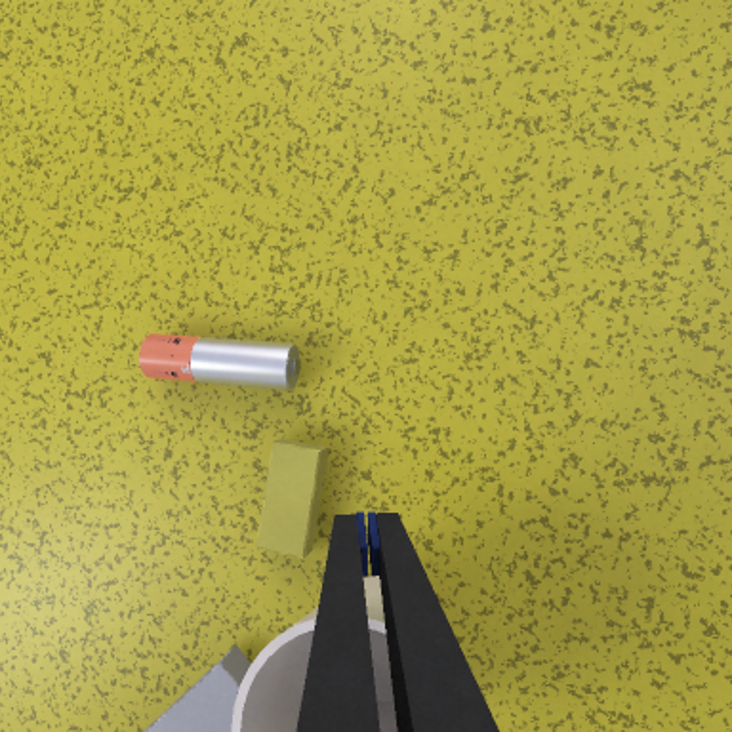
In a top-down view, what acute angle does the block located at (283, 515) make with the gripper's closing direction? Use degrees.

79

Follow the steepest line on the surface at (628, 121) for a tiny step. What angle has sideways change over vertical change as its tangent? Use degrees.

90

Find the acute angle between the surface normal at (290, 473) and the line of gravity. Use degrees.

0

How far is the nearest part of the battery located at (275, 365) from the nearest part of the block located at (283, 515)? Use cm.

2

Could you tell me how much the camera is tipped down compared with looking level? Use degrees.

80

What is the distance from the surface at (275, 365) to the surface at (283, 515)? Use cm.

6

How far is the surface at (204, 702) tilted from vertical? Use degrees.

90

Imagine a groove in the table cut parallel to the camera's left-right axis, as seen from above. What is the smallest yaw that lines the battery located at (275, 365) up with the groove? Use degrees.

5

